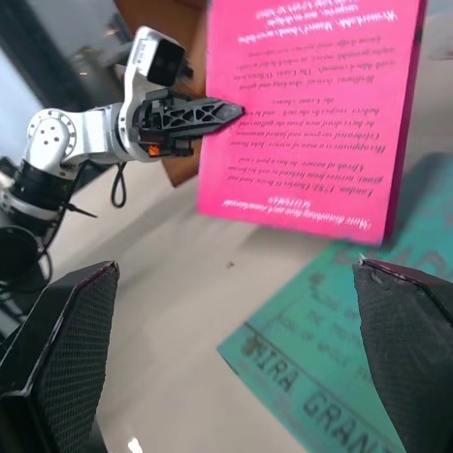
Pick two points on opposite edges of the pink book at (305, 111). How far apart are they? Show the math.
True size ≈ 12.6 cm
Edges: (238, 104), (408, 123)
Size in the image = sqrt((408 - 238)^2 + (123 - 104)^2) = 171 px
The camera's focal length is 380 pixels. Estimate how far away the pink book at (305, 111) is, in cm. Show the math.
Distance = focal length * true size / size in the image = 380 * 12.6 / 171 = 28.0 cm
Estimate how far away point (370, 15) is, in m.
0.236
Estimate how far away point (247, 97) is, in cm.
30.0
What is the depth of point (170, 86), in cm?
36.7
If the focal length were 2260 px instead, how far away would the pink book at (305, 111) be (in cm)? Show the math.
Distance = focal length * true size / size in the image = 2260 * 12.6 / 171 = 166.5 cm
